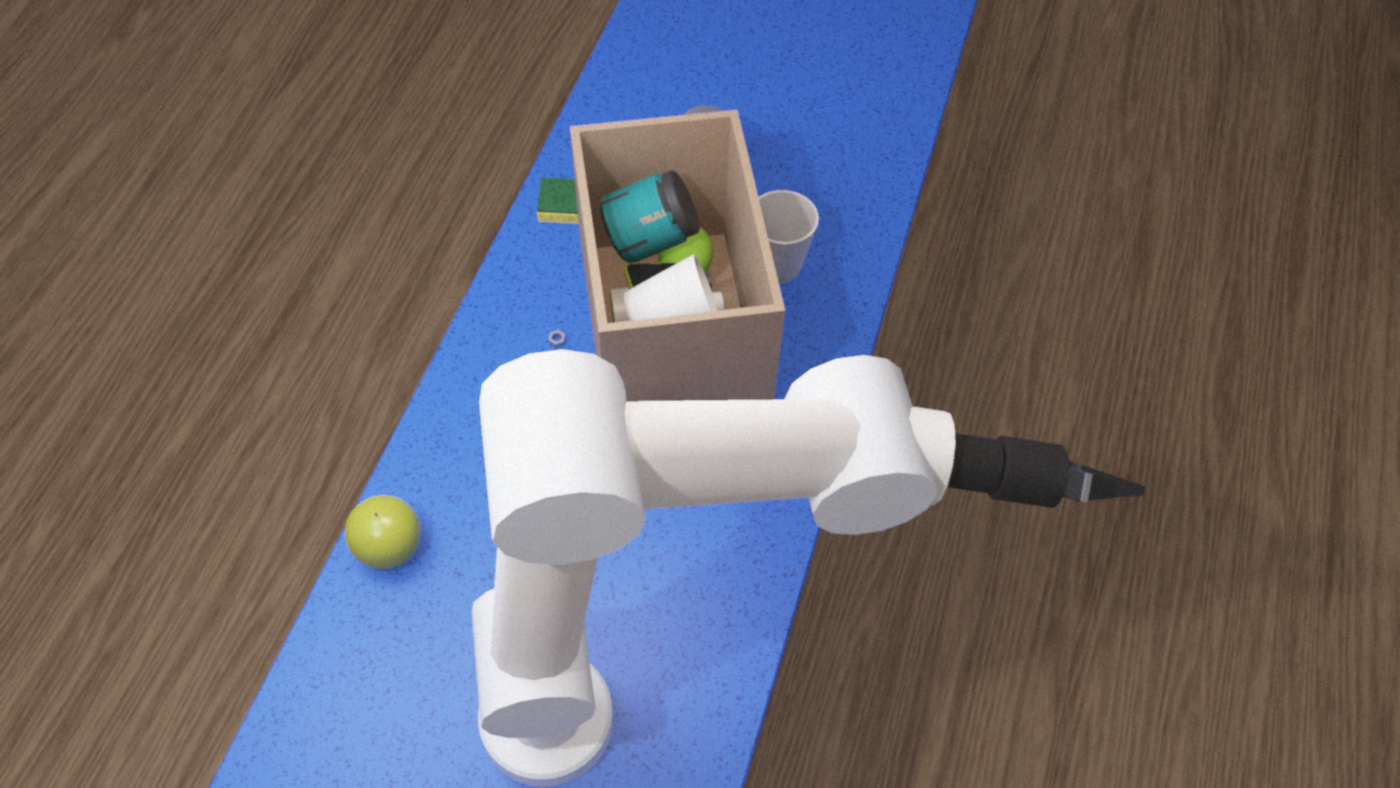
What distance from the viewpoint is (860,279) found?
5.551 ft

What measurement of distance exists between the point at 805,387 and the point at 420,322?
1.551m

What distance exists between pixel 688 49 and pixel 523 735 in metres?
1.096

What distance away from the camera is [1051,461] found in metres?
1.091

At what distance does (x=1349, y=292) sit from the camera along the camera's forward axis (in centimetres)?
258.6

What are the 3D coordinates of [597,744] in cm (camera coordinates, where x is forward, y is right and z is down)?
(131.9, -10.4, 35.6)

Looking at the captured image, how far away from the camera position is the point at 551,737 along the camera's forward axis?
1.288 meters

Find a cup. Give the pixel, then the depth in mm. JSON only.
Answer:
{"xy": [787, 226], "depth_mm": 1686}

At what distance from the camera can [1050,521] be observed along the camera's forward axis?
7.531 feet

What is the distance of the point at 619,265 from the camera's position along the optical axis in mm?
1693

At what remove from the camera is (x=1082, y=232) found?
2.657 metres

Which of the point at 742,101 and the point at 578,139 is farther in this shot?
the point at 742,101

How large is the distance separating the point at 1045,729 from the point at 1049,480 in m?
1.137

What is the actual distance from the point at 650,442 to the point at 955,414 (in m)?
1.580

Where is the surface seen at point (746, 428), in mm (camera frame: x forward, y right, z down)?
(975, 35, 26)

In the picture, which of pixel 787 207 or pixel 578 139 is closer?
pixel 578 139

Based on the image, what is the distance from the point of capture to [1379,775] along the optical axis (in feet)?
6.761

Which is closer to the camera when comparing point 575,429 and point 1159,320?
point 575,429
